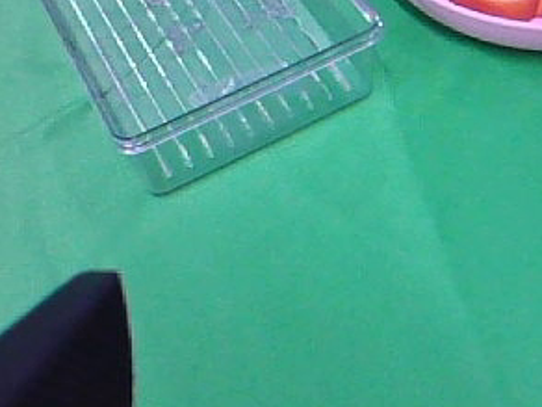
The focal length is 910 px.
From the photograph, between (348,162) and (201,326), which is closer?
(201,326)

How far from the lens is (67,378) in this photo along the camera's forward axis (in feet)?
0.342

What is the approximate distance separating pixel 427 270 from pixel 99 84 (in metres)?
0.202

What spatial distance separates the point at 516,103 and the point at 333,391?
169 mm

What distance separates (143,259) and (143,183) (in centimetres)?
4.2

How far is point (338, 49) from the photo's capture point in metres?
0.416

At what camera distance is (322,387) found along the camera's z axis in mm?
379

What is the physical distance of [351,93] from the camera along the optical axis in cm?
45.1

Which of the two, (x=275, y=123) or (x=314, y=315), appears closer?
(x=314, y=315)

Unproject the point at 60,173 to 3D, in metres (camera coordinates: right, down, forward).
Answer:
(-0.100, -0.015, 0.459)

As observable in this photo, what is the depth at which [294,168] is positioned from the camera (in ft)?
1.445

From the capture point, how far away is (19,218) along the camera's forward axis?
1.468ft

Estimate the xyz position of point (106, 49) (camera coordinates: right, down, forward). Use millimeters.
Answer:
(-88, -83, 502)

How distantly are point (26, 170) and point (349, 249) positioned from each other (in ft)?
0.541

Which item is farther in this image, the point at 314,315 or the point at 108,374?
the point at 314,315

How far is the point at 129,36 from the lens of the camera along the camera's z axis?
19.90 inches

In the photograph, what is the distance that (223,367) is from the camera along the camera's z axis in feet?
1.281

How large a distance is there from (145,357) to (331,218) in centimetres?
9.8

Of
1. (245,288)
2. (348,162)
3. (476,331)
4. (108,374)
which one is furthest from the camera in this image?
(348,162)

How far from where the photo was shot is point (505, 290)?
0.389m

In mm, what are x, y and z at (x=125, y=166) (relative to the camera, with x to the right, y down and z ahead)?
(-70, -19, 455)

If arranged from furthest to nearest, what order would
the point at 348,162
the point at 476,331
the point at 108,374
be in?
the point at 348,162
the point at 476,331
the point at 108,374

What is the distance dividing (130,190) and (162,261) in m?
0.044
